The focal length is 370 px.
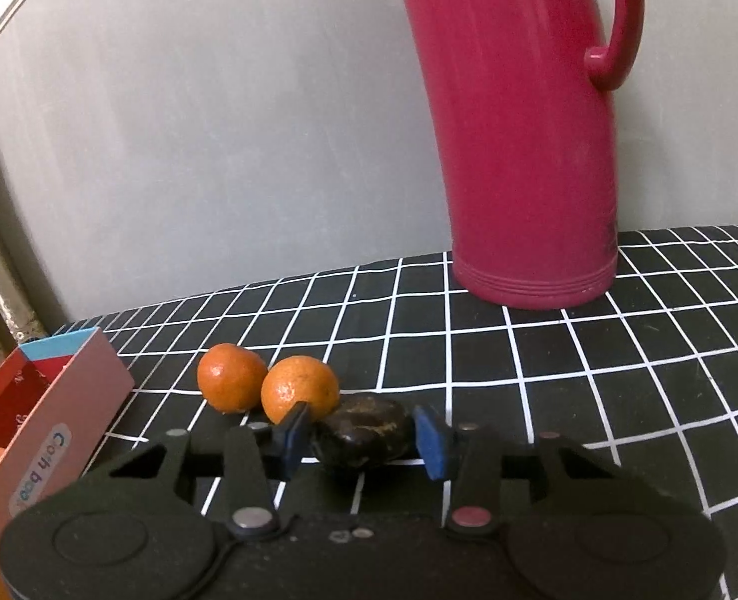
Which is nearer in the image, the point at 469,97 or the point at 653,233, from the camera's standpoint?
the point at 469,97

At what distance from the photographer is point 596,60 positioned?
0.454 feet

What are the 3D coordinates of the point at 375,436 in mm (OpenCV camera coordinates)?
(2, 48, 123)

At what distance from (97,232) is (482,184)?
48.1cm

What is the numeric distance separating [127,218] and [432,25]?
407 mm

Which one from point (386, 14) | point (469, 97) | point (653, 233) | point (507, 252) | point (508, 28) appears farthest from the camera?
point (653, 233)

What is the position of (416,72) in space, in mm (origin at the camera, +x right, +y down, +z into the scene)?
(42, -198, 275)

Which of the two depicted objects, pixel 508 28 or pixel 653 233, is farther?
pixel 653 233

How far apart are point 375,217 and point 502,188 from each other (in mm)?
164

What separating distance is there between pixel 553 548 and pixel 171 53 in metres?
0.44

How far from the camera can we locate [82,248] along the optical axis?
0.42 m

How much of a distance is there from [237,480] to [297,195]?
1.051ft

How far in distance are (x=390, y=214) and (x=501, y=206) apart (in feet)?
0.49

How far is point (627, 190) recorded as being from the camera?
0.28 m

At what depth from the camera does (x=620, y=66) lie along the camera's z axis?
0.431 feet

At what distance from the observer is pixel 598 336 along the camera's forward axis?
193 millimetres

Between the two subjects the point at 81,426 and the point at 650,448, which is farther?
the point at 81,426

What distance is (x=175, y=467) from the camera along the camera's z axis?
67mm

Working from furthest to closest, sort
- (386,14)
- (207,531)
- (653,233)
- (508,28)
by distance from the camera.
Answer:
(653,233)
(386,14)
(508,28)
(207,531)

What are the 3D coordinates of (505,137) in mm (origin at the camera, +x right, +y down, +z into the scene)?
(77, -93, 185)

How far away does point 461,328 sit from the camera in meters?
0.23

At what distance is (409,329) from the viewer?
24.2 cm

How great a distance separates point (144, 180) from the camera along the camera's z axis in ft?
1.18
